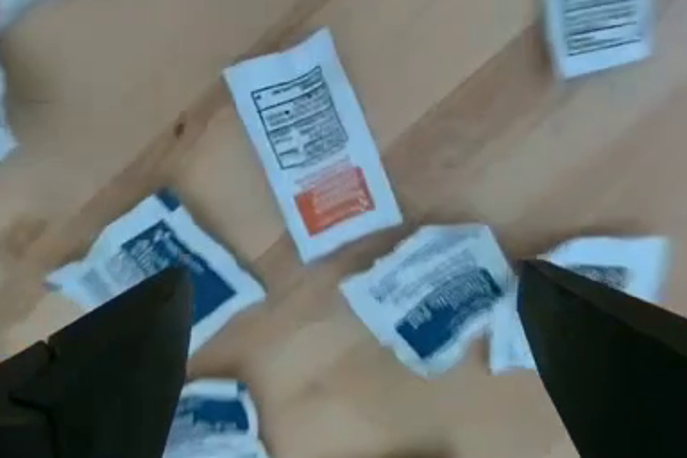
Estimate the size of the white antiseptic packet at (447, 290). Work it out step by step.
Real size ≈ 4.7 cm
Endpoints: (378, 337), (501, 254)
Size in pixels = √((501 - 378)² + (337 - 254)²) = 148 px
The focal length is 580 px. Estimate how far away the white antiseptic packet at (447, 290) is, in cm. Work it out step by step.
Distance from the camera = focal length · real size / size in pixels = 580 · 4.7 / 148 = 18.4 cm
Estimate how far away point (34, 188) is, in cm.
16.0
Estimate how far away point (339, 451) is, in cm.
20.7
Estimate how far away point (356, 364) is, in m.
0.193
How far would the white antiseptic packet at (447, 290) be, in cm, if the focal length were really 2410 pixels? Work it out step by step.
Distance from the camera = focal length · real size / size in pixels = 2410 · 4.7 / 148 = 76.5 cm
